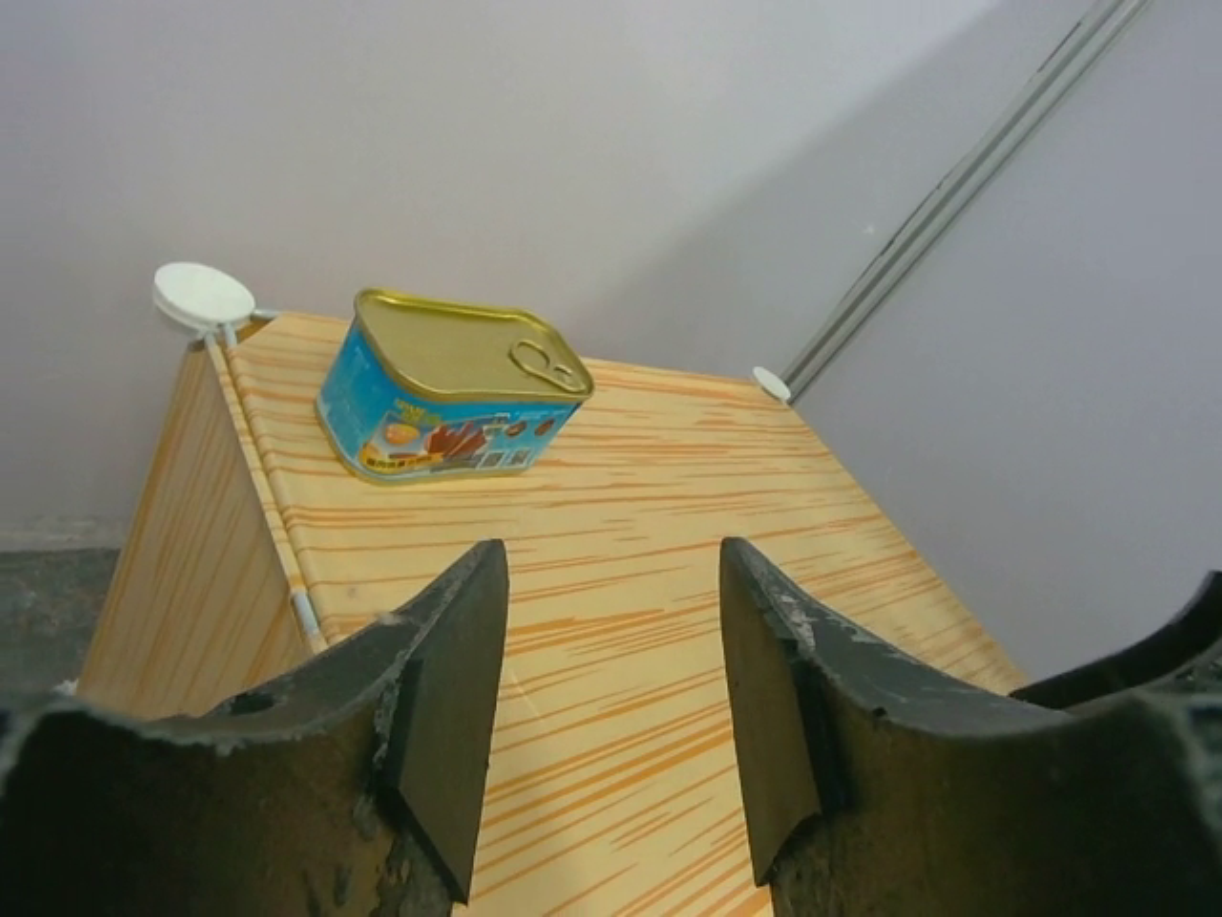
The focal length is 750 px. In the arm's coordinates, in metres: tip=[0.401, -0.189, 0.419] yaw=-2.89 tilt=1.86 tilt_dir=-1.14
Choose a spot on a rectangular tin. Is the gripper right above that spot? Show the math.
Rectangular tin: pixel (451, 383)
Spot straight below the gripper: (409, 815)
Offset right in the image ≈ -0.039 m (as if seen from straight overhead; perspective puts the point's pixel right of the landing spot)
Offset up in the image ≈ 0.115 m
Image right, in the arm's axes = (cos(yaw), sin(yaw)) = (cos(-2.89), sin(-2.89)) = (-0.969, -0.249)
Image up, in the arm's axes = (-sin(yaw), cos(yaw)) = (0.249, -0.969)
Move = offset right × image right + offset up × image up = -0.039 × (-0.969, -0.249) + 0.115 × (0.249, -0.969) = (0.066, -0.102) m
New position = tip + move = (0.401, -0.189) + (0.066, -0.102) = (0.467, -0.291) m
Distance to move = √(0.066² + (-0.102)²) = 0.121 m
Lined up (within 0.02 m)? 0.121 ≥ 0.02, so no
